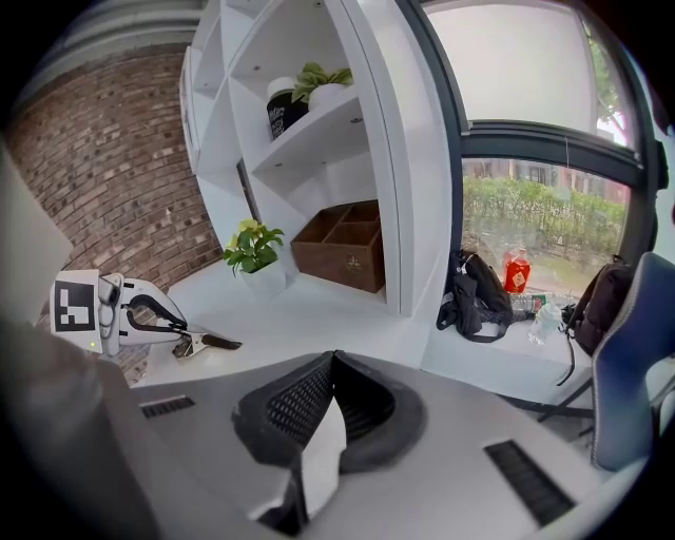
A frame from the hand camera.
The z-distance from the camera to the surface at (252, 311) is 263 millimetres.
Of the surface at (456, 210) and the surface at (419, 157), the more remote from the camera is the surface at (456, 210).
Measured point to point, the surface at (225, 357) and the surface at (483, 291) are 800 millimetres apart.
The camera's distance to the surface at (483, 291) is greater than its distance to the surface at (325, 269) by 222 millimetres.
